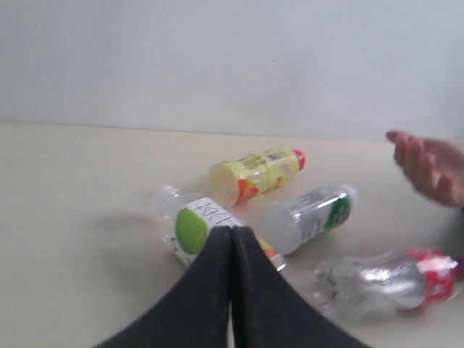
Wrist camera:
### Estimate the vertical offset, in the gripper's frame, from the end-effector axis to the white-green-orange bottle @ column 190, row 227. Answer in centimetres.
down: 12.6

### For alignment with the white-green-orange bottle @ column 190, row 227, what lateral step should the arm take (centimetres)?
left: 4.3

